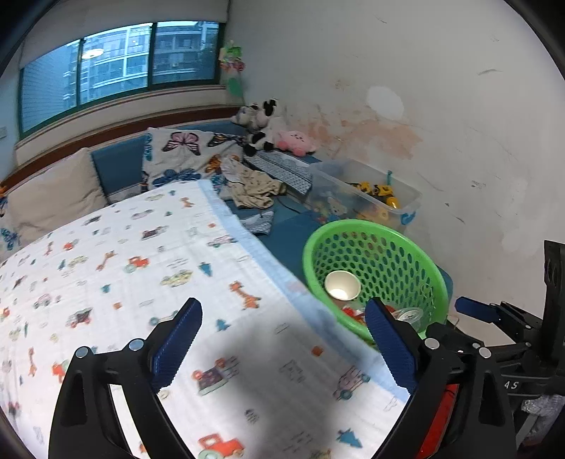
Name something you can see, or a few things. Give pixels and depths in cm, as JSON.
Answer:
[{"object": "printed cloth", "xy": [141, 268], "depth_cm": 28.6}]

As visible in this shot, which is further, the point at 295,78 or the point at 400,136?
the point at 295,78

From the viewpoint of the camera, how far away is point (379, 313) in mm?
93

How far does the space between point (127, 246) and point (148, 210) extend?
4.95 inches

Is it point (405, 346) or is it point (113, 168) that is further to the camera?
point (113, 168)

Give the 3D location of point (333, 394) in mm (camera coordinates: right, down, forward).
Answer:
(53, 159, 180)

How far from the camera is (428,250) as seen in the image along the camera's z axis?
32.80 inches

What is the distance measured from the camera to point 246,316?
0.820 ft

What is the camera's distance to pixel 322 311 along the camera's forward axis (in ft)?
0.852

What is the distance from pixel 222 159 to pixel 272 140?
30.6 cm

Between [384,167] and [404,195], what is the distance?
0.561 ft

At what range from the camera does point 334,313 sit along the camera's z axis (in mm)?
251

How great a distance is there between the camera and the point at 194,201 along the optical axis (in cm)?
45.3

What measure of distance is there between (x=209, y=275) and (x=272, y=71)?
146.0 cm

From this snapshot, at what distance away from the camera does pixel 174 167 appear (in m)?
0.989

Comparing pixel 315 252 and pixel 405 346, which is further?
pixel 315 252

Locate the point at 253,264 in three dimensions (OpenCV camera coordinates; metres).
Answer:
(-0.043, 0.036, 0.320)

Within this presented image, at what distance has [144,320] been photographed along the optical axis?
220mm
